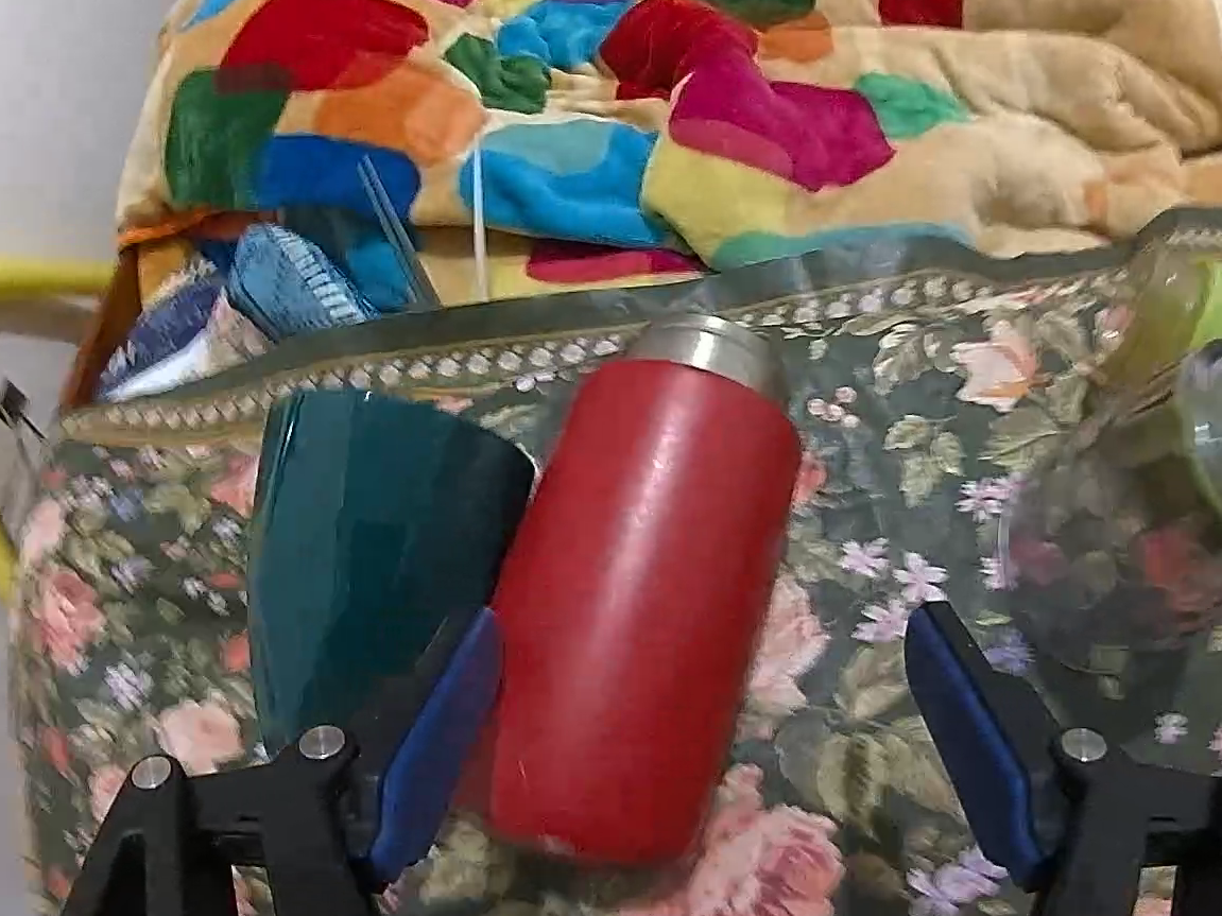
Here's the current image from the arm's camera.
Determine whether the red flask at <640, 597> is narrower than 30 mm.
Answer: no
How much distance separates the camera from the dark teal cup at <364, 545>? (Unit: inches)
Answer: 4.8
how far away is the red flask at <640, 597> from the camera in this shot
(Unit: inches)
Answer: 5.0
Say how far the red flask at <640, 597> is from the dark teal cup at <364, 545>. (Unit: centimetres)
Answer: 5.9
